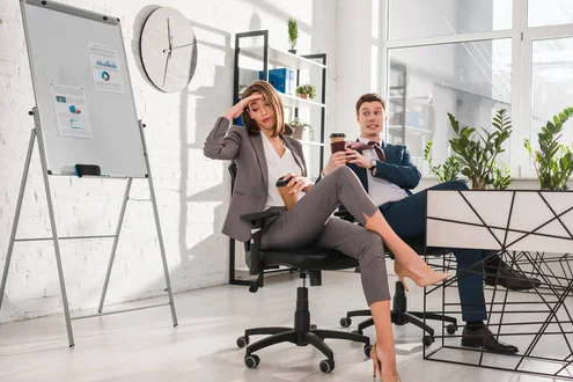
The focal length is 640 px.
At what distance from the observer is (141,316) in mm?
3331

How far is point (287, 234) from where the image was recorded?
92.9 inches

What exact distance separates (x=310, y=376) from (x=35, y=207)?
5.66ft

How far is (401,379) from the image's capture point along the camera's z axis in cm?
222

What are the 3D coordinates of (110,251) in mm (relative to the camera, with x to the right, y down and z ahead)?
(-990, 342, 3612)

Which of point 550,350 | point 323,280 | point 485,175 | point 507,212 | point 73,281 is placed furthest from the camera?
point 323,280

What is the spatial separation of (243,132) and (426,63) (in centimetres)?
353

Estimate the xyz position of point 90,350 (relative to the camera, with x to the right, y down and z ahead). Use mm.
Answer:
(-791, 644, 2601)

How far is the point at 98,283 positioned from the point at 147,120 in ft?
3.27

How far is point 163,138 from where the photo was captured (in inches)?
156

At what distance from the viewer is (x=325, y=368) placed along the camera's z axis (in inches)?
89.6

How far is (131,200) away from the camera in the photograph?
12.4 feet

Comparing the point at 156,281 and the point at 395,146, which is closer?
the point at 395,146

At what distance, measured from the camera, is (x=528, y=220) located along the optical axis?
7.20 feet

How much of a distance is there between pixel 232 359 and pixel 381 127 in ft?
4.26

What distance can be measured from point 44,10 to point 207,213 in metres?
1.82

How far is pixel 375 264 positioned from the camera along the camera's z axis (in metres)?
2.23

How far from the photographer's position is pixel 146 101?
3.84m

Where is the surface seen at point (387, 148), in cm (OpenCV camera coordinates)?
(49, -21, 310)

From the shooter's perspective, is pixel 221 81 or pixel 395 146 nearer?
pixel 395 146

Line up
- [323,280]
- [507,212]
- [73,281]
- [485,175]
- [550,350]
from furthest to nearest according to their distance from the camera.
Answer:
[323,280], [485,175], [73,281], [550,350], [507,212]

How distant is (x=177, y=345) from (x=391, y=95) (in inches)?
148
